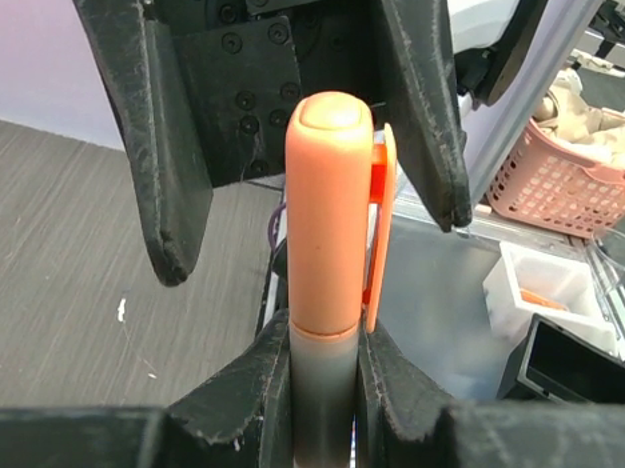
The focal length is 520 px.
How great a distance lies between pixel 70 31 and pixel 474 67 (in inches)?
21.53

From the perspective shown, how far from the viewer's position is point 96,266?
0.62 m

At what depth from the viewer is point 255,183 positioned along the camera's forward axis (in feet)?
2.68

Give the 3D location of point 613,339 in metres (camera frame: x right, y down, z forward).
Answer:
(0.398, 0.139, 0.666)

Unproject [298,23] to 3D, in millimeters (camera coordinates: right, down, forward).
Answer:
(-4, -68, 171)

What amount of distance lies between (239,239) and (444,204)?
62.1 centimetres

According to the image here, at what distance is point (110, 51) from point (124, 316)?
19.61 inches

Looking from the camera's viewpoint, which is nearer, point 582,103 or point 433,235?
point 433,235

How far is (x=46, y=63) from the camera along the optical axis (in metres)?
0.76

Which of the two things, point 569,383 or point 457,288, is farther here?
point 457,288

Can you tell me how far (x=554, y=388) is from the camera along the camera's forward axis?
632 millimetres

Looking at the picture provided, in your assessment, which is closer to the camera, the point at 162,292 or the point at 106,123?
the point at 162,292

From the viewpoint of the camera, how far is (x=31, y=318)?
550 mm

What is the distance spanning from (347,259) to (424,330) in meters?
0.62

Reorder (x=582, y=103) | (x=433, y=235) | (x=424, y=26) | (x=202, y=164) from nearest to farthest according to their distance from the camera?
(x=424, y=26)
(x=202, y=164)
(x=433, y=235)
(x=582, y=103)

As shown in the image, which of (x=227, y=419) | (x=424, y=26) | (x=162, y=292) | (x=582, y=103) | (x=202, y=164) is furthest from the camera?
(x=582, y=103)

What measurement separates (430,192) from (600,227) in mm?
932

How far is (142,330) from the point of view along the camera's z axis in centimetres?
57.3

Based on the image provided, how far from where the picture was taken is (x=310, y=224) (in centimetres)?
9.0

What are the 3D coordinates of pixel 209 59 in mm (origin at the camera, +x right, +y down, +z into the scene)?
(-32, -55, 168)

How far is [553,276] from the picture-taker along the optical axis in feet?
2.44

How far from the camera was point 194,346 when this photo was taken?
22.69 inches

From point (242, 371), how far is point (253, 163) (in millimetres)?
98
